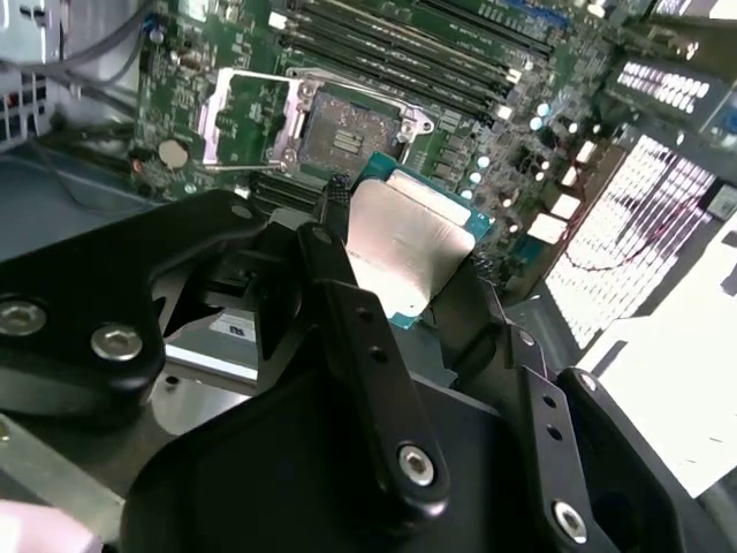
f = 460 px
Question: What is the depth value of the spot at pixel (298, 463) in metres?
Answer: About 0.063 meters.

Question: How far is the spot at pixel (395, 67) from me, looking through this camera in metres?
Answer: About 0.289 meters.

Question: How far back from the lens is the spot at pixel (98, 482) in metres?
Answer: About 0.056 meters.

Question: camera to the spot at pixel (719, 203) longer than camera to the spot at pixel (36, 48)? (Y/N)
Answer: N.

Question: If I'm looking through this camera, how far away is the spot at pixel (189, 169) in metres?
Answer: About 0.332 meters.

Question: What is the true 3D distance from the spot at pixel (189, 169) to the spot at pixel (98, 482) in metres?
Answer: About 0.309 meters.

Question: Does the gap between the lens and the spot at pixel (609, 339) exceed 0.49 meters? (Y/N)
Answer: N.

